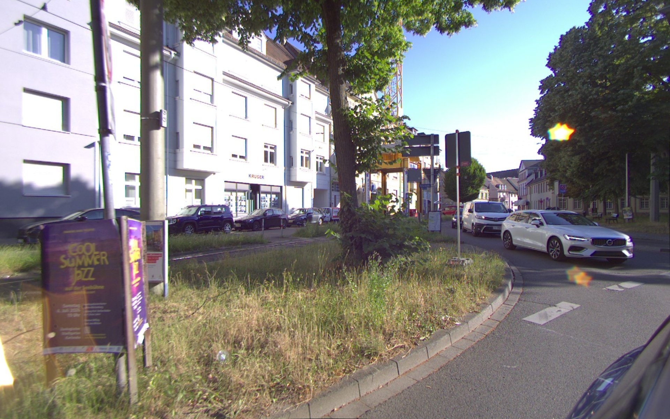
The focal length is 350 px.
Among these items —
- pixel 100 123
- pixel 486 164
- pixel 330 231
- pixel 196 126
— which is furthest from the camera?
pixel 486 164

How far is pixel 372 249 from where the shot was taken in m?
7.13

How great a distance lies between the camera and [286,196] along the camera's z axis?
103 ft

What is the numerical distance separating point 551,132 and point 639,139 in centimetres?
547

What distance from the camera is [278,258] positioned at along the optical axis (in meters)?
8.92

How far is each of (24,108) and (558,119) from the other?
95.9 feet

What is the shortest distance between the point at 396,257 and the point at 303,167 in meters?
25.4

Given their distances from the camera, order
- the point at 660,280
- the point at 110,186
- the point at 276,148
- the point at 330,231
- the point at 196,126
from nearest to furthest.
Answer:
the point at 330,231, the point at 660,280, the point at 110,186, the point at 196,126, the point at 276,148

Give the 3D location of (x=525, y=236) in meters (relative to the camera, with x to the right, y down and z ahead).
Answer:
(6.57, 1.01, 11.68)

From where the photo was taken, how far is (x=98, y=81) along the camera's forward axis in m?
2.20

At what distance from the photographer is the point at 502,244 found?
1353 cm

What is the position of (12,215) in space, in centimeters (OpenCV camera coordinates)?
(-1379, 41, 1504)

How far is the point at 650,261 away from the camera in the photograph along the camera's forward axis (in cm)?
956

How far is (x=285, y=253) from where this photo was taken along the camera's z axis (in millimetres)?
9479

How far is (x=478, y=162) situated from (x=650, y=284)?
69.4 metres

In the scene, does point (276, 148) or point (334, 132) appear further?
point (276, 148)

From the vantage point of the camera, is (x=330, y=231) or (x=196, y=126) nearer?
(x=330, y=231)

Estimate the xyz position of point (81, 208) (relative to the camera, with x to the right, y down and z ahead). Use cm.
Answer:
(-1026, 12, 1428)

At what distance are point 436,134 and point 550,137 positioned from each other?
12.5 meters

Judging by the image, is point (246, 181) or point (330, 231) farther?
point (246, 181)

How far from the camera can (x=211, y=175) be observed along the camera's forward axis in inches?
956

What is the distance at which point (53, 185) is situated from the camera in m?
16.5

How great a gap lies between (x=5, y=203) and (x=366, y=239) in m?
16.6
